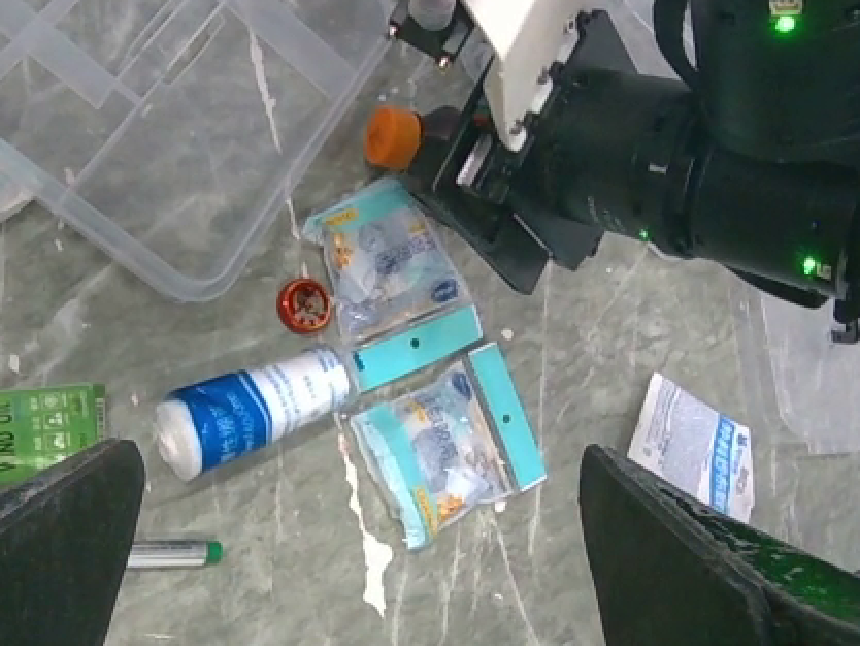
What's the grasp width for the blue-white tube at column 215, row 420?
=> Approximately 3.3 centimetres.
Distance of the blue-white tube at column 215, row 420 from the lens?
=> 32.1 centimetres from the camera.
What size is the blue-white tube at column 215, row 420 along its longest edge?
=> My estimate is 8.6 centimetres.
